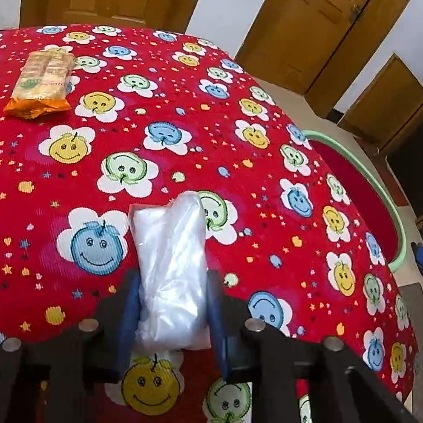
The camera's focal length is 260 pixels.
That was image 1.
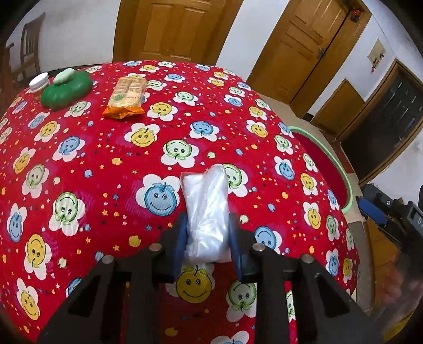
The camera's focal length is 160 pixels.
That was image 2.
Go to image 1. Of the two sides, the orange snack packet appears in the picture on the left.
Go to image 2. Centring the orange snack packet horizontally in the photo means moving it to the right.
